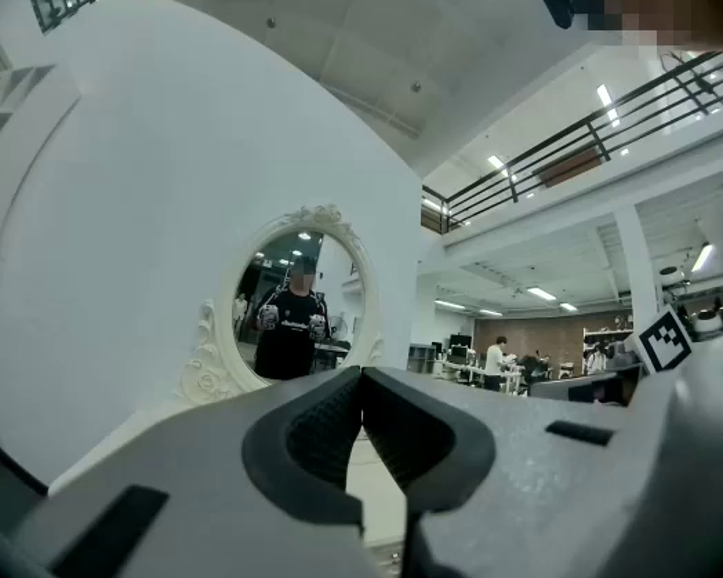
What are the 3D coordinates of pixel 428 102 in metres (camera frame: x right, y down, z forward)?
(1.448, -3.871, 3.286)

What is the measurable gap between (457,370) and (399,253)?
6124 mm

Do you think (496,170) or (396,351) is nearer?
(396,351)

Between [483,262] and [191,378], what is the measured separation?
417.3 cm

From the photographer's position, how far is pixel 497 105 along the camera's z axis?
2398 mm

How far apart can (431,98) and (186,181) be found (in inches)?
192.31

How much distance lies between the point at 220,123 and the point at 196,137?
4.44 inches

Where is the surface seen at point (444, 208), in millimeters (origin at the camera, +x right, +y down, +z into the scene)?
(1559, -1463, 3542)

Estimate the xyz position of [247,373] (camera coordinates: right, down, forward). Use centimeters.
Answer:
(-34.5, 26.4, 57.4)

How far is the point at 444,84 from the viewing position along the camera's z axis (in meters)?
2.845

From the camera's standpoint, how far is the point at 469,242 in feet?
9.708

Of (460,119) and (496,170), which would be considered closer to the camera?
(496,170)

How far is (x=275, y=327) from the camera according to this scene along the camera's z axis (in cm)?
66.7

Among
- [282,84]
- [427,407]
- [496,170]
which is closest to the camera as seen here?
[427,407]

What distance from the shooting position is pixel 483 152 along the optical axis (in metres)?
3.995

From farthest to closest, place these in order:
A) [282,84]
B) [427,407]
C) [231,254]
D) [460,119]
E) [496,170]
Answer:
[460,119]
[496,170]
[282,84]
[231,254]
[427,407]

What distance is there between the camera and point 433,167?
4.187 m

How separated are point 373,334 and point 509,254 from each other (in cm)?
294.0

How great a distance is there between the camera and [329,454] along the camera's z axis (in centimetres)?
8.1

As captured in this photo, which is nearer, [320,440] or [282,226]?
[320,440]

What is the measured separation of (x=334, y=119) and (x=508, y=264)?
3.879 metres

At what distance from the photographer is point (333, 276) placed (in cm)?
77.0

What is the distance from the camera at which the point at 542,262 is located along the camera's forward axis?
3.089m
